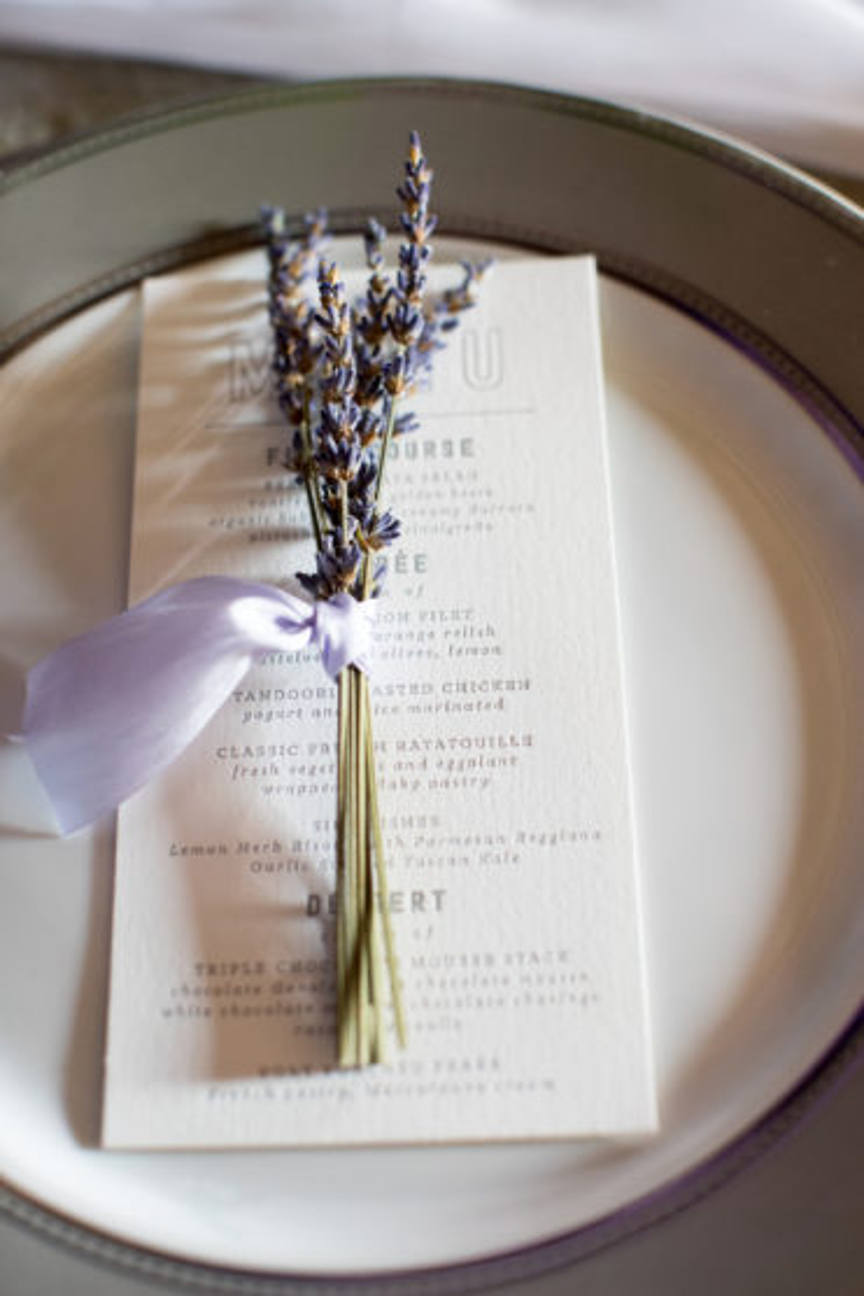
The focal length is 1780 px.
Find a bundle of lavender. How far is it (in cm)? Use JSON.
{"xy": [355, 518], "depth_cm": 38.7}
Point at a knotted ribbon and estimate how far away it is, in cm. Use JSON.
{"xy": [164, 684], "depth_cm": 37.7}
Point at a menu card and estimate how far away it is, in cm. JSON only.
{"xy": [438, 756], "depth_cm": 38.5}
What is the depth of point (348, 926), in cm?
36.8
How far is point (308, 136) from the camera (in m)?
0.436
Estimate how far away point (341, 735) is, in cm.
38.0
